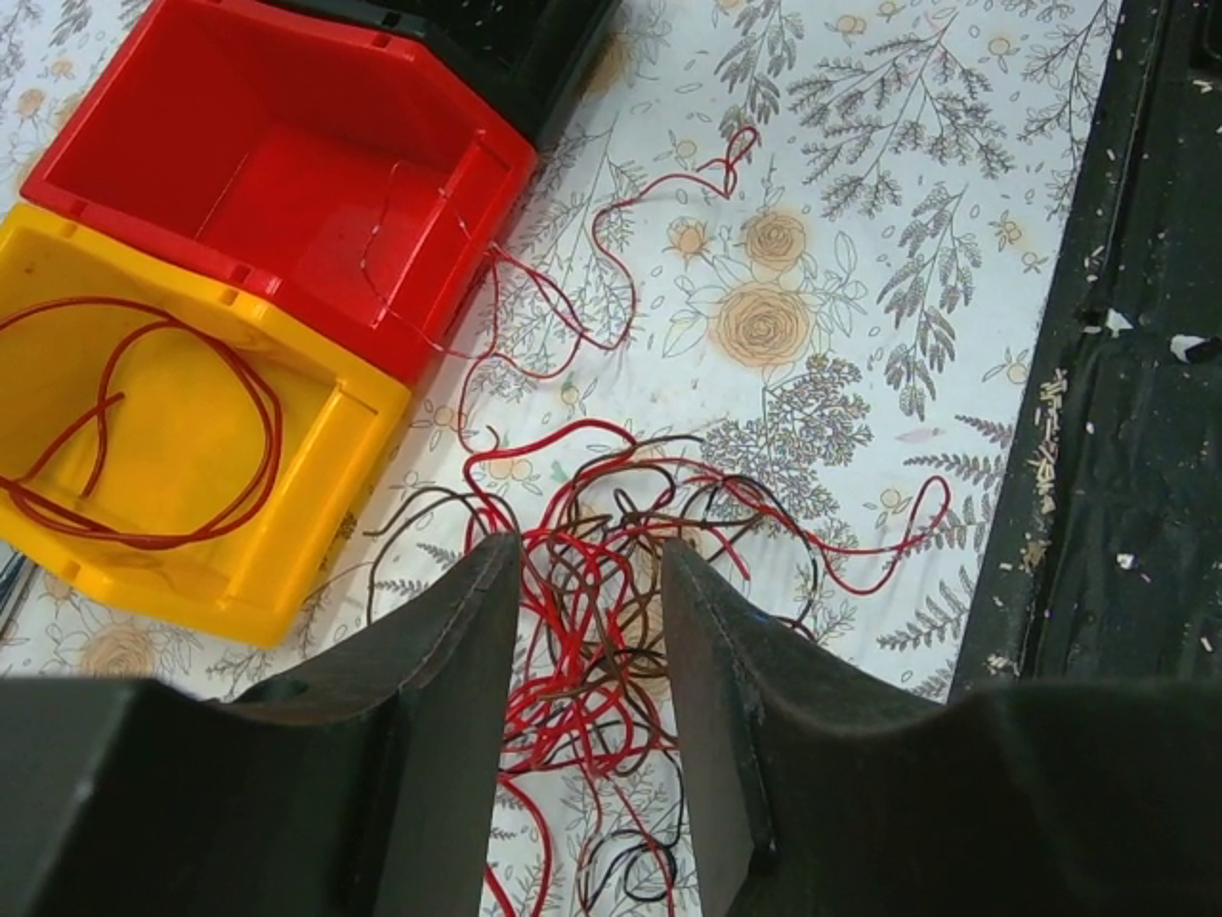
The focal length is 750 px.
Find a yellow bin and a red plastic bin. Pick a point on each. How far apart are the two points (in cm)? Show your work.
Yellow bin: at (184, 425), depth ≈ 35.9 cm
Red plastic bin: at (294, 157), depth ≈ 39.0 cm
Offset in the image plane ≈ 14.8 cm
Depth offset = 39.0 - 35.9 = 3.1 cm
Total distance = √(offset in the image plane² + depth offset²) = √(14.8² + 3.1²) = 15.1 cm
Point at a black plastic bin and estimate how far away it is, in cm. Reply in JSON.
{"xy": [524, 52], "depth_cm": 32.7}
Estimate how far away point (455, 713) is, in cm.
7.8
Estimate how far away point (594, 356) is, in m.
0.33
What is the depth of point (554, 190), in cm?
36.0
